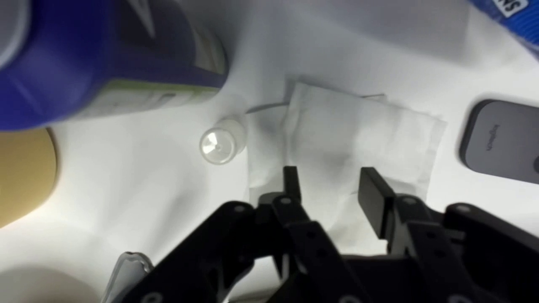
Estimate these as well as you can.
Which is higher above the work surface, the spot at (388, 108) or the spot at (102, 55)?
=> The spot at (102, 55).
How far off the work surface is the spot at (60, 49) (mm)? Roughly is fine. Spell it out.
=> One hundred thirty-nine millimetres.
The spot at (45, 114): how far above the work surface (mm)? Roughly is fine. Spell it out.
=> One hundred thirty-seven millimetres.
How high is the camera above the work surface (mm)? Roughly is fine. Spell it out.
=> Two hundred three millimetres.
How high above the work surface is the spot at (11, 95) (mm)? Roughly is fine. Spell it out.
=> One hundred forty millimetres.
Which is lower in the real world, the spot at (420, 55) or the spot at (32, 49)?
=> The spot at (420, 55).
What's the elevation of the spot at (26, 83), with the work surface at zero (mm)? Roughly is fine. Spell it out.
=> One hundred forty millimetres.
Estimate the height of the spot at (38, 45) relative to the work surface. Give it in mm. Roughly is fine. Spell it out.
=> One hundred forty-one millimetres.
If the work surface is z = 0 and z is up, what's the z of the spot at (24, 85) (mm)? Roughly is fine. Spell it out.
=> One hundred forty millimetres.
